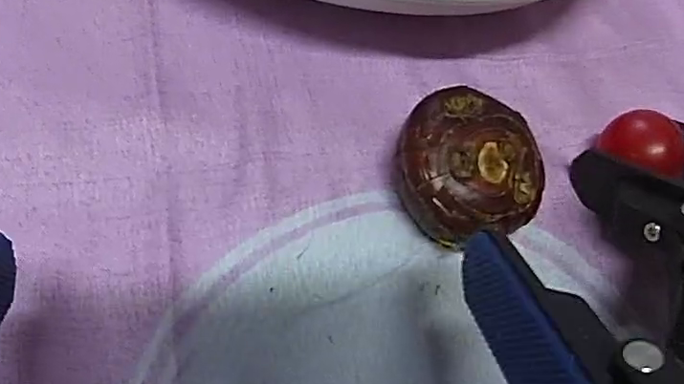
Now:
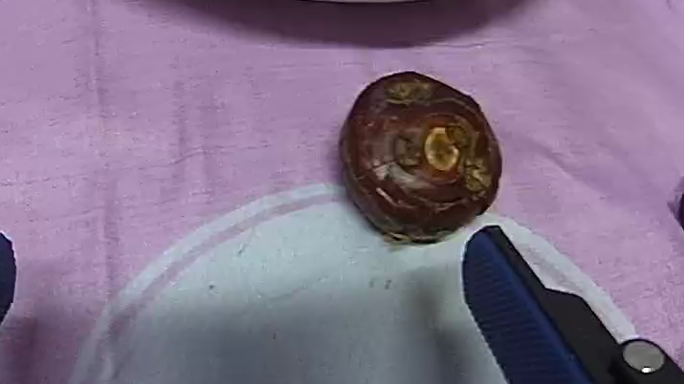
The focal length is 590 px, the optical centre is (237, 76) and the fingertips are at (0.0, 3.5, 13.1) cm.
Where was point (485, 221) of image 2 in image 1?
[524, 231]
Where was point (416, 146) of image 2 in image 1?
[470, 159]
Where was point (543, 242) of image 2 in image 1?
[573, 252]
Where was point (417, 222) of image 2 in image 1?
[468, 232]
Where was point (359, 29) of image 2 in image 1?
[408, 39]
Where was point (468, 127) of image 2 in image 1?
[517, 142]
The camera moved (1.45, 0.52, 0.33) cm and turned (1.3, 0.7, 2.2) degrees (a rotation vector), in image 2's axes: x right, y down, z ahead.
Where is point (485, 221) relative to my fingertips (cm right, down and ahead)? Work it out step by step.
Same point in image 1: (524, 231)
Lens distortion: too large to triangulate
Depth by eye ≈ 14.3 cm
Right of the camera ≈ 6.6 cm
Down from the camera ≈ 3.8 cm
From the fingertips = (right, down, depth) - fingertips = (6.6, 3.8, 14.3) - (0.0, 3.5, 13.1) = (6.6, 0.3, 1.2) cm
Is that point where the fingertips would close? no
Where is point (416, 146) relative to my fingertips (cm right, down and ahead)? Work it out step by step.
Same point in image 1: (470, 159)
Lens distortion: too large to triangulate
Depth by eye ≈ 13.3 cm
Right of the camera ≈ 4.2 cm
Down from the camera ≈ 1.6 cm
From the fingertips = (right, down, depth) - fingertips = (4.2, 1.6, 13.3) - (0.0, 3.5, 13.1) = (4.2, -1.9, 0.2) cm
Is that point where the fingertips would close? maybe
